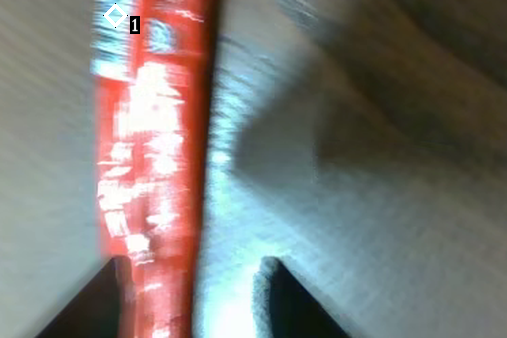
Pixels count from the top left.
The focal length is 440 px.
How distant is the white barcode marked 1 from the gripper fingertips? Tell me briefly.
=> About 0.067 m.
